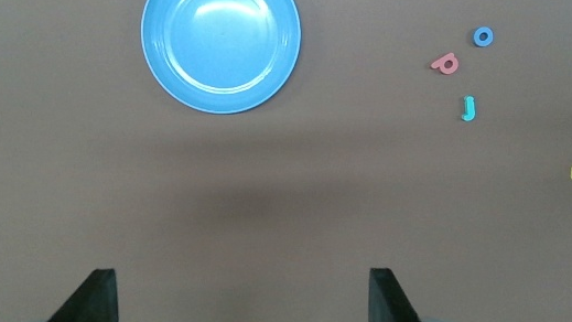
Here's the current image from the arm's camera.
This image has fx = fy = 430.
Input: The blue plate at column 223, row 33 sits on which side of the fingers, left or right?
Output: Relative to my fingers, the blue plate at column 223, row 33 is on my left.
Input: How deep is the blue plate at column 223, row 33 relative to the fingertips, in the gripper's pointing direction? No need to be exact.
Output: In the pointing direction, the distance still to close between the jaws and the blue plate at column 223, row 33 is 0.40 m.
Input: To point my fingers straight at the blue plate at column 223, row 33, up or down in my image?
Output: In the camera picture, the vertical way to aim at the blue plate at column 223, row 33 is up.
